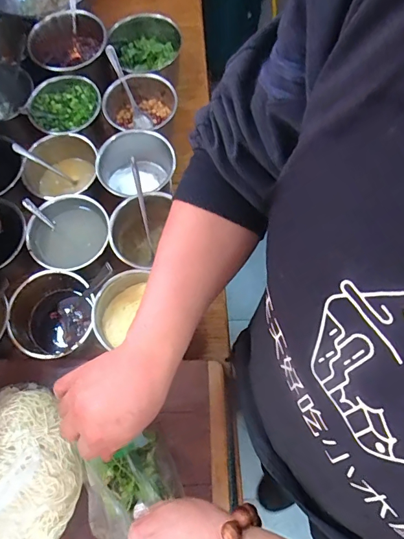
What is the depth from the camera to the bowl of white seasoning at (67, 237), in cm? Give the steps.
Edges: (26, 233), (109, 233)
Physical size across the view ≈ 13.8 cm
Apparent size = 109 − 26 = 83 px
Focal length ≈ 400 px
Distance = focal length × physical size ÷ apparent size = 400 × 13.8 ÷ 83 = 66.5 cm
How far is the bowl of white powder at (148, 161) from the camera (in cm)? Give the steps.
Edges: (95, 164), (176, 164)
Physical size across the view ≈ 14.6 cm
Apparent size = 176 − 95 = 81 px
Distance = focal length × physical size ÷ apparent size = 400 × 14.6 ÷ 81 = 72.1 cm
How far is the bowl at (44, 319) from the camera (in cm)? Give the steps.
Edges: (47, 270), (47, 360)
Physical size across the view ≈ 14.4 cm
Apparent size = 360 − 270 = 90 px
Distance = focal length × physical size ÷ apparent size = 400 × 14.4 ÷ 90 = 64.0 cm
